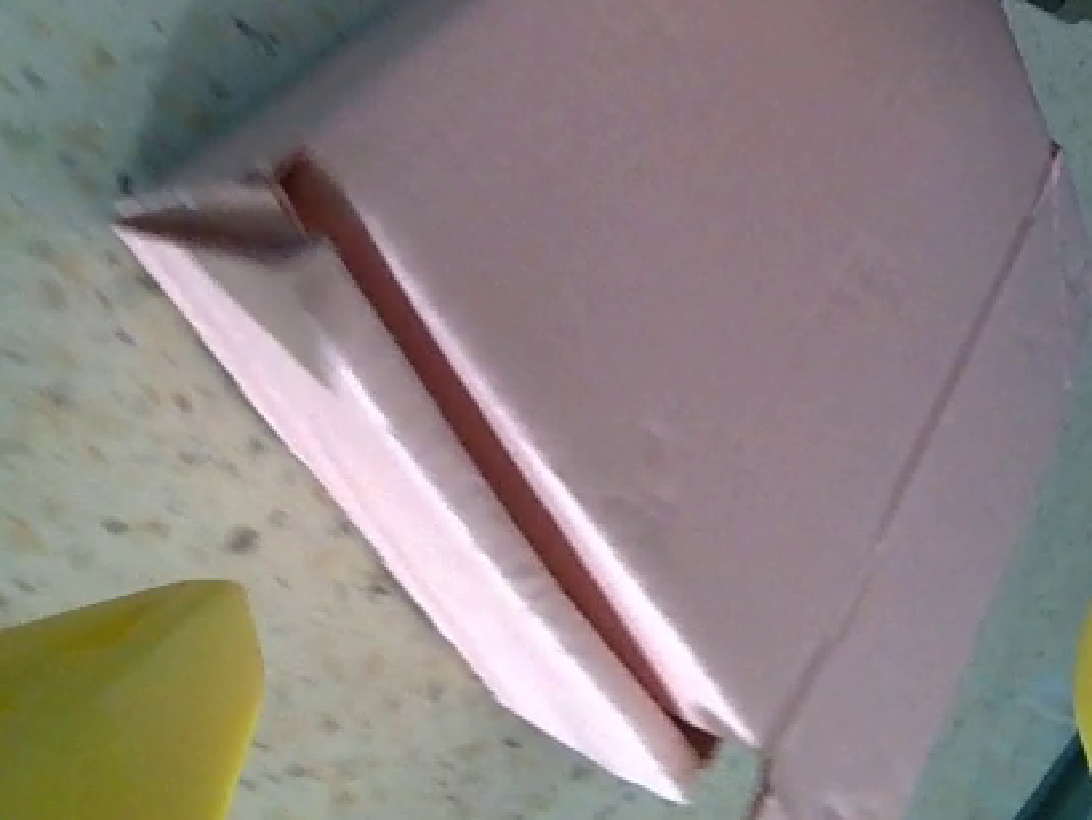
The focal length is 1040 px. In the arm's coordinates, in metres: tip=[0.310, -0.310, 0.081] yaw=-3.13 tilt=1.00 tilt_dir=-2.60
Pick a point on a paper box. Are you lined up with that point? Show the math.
Paper box: at (653, 278)
Spot straight below the gripper: (241, 506)
Offset right in the picture ≈ 0.027 m
Offset up in the picture ≈ 0.030 m
Picture right, in the arm's axes = (cos(yaw), sin(yaw)) = (cos(-3.13), sin(-3.13)) = (-1.000, -0.012)
Picture up, in the arm's axes = (-sin(yaw), cos(yaw)) = (0.012, -1.000)
Move = offset right × picture right + offset up × picture up = 0.027 × (-1.000, -0.012) + 0.030 × (0.012, -1.000) = (-0.027, -0.030) m
Target = tip + move = (0.310, -0.310) + (-0.027, -0.030) = (0.283, -0.340) m
Length of the move = √((-0.027)² + (-0.030)²) = 0.040 m
Lined up (within 0.02 m)? 0.040 ≥ 0.02, so no
